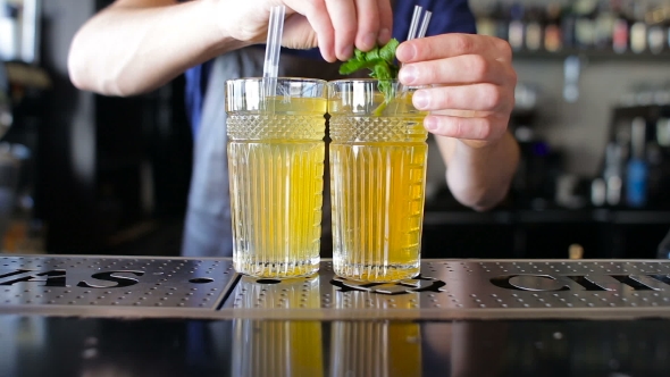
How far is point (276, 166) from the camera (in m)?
0.845
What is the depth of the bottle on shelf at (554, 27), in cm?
329.9
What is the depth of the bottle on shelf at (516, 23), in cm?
326.9
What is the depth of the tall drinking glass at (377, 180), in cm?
83.1
